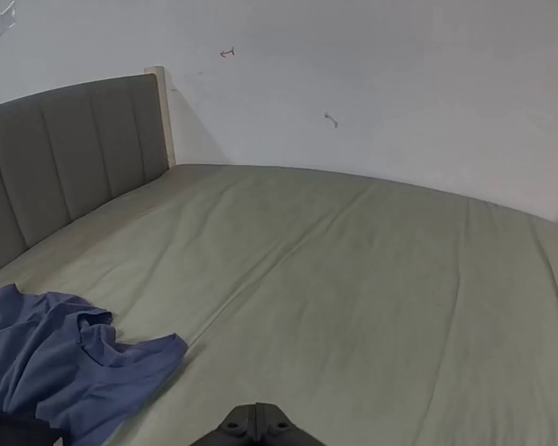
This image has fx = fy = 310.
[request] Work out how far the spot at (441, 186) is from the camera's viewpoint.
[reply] 86.8 cm
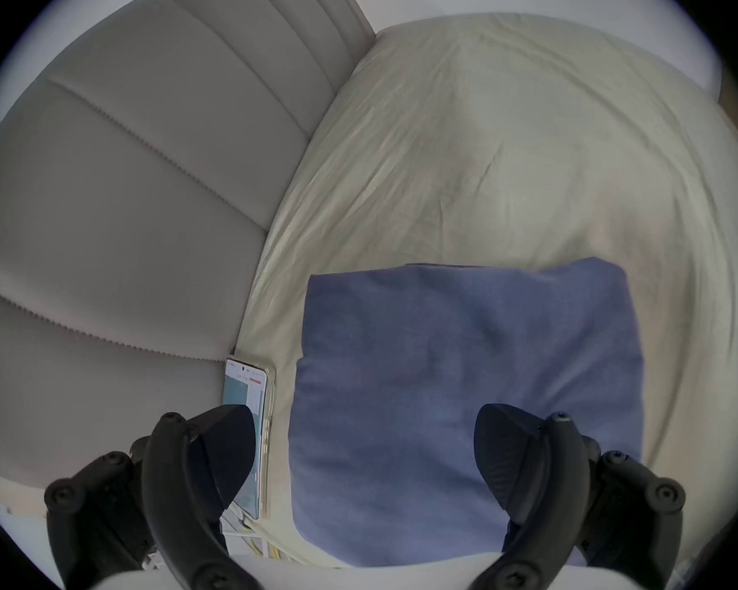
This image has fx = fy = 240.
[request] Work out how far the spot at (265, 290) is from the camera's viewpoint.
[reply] 24.0 cm
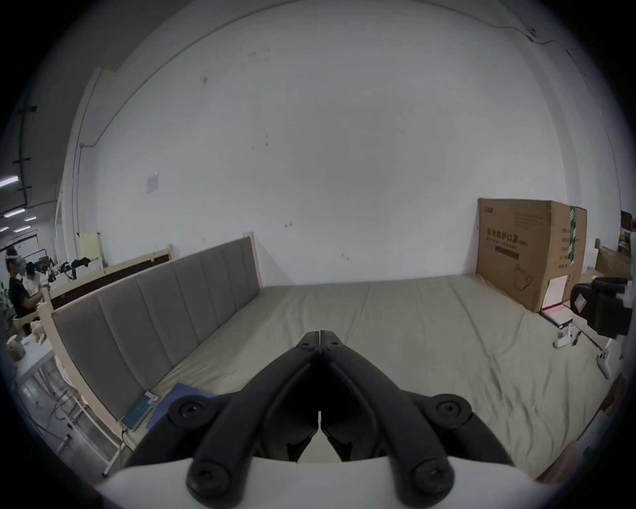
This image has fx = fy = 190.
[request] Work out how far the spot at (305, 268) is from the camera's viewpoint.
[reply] 119.4 cm
